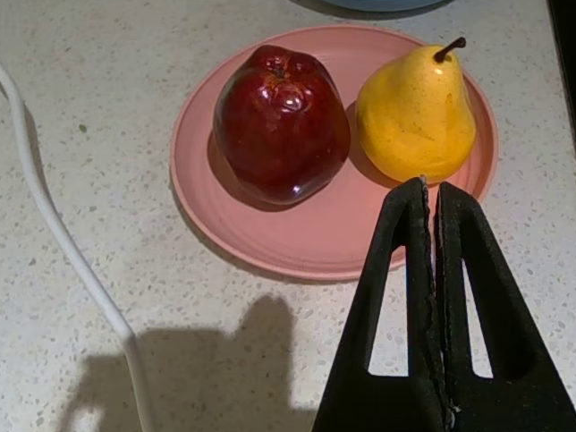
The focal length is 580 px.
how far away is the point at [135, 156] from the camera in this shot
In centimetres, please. Close to 37.3 cm.
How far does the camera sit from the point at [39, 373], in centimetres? Estimated at 30.1 cm.
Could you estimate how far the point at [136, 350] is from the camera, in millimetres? 303 mm from the camera.
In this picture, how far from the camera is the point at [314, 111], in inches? I'd say 11.2 in.
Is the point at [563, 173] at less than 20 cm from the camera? nope
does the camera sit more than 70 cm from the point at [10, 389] nope
